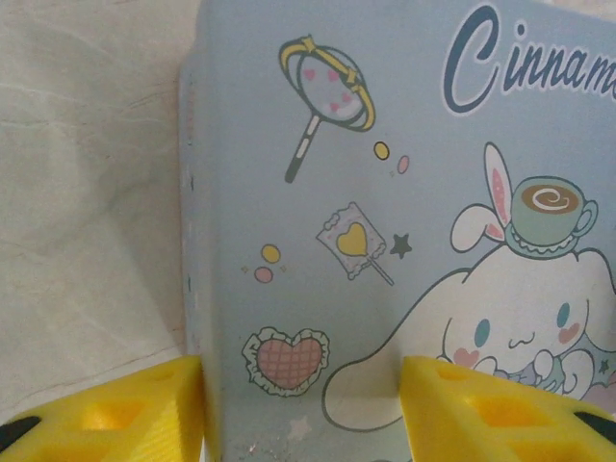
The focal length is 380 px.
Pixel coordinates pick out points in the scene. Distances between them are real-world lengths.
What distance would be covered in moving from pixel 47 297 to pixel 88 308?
1.2 cm

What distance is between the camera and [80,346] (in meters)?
0.122

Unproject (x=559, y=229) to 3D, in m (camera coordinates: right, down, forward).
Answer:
(0.075, -0.001, 0.109)

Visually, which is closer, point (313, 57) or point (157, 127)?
point (313, 57)

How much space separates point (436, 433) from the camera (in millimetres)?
71

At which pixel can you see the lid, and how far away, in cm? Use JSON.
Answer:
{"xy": [385, 221], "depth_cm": 8.4}

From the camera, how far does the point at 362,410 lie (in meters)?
0.089

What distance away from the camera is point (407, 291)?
90 millimetres

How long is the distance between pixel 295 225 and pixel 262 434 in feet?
0.146

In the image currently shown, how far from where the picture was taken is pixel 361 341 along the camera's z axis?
0.086m

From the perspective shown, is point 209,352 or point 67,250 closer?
point 209,352

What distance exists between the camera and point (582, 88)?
102 mm

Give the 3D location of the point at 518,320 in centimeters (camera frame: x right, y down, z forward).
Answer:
(6.4, 2.6, 11.1)

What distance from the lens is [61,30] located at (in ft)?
0.344

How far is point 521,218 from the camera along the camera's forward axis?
0.102 m

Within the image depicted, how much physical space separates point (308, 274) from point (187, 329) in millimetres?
82

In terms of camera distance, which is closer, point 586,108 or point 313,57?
point 313,57

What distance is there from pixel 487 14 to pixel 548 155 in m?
0.041
